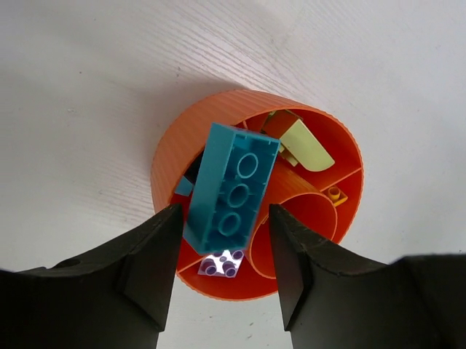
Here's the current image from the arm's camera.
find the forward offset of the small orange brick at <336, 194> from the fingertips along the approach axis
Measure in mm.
47 millimetres
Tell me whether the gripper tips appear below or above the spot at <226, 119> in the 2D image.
Below
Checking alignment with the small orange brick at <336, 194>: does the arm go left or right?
Right
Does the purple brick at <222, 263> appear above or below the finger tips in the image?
Below
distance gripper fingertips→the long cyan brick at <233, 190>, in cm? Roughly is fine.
2 centimetres
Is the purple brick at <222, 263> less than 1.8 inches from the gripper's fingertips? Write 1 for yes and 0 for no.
0
